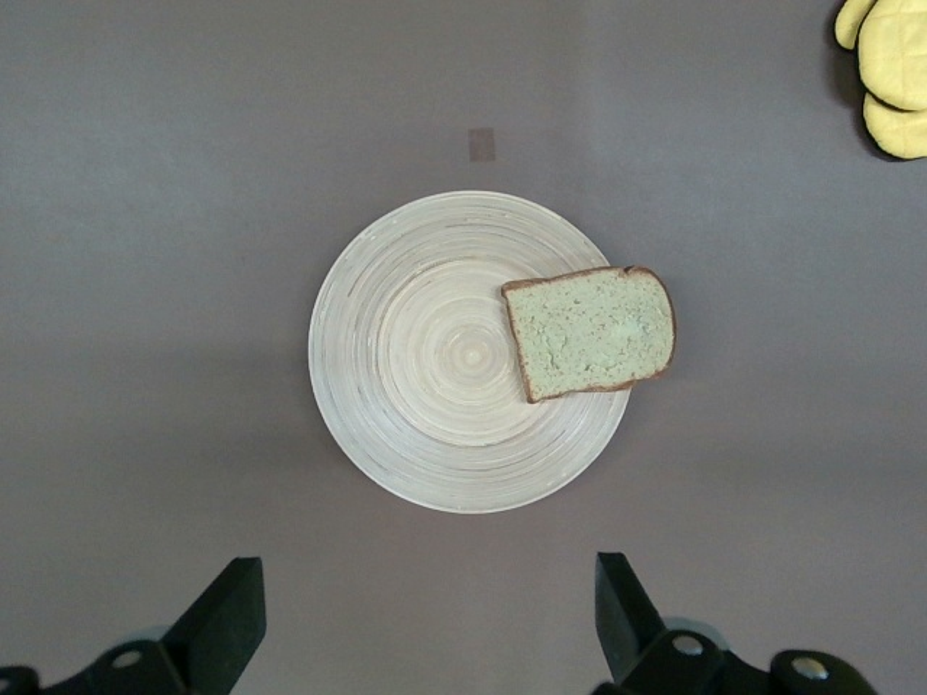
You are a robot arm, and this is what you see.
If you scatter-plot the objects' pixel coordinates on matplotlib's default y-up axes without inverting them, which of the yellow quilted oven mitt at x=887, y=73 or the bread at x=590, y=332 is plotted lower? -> the yellow quilted oven mitt
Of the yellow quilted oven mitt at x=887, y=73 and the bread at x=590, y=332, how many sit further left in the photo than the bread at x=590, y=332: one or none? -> none
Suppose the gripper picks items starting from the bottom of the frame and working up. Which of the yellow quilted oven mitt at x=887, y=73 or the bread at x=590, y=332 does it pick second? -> the yellow quilted oven mitt
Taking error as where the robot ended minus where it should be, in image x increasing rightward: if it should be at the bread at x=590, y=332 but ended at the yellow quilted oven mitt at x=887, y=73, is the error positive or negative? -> positive
